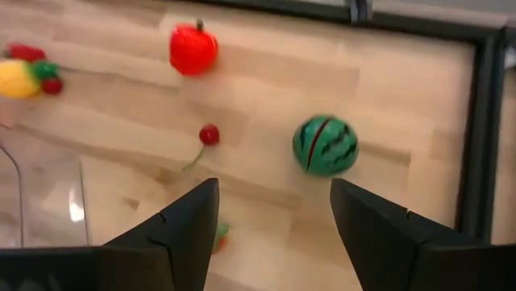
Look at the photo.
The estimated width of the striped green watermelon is 2.4 in.
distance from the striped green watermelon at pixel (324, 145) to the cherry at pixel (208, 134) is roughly 5.2 in
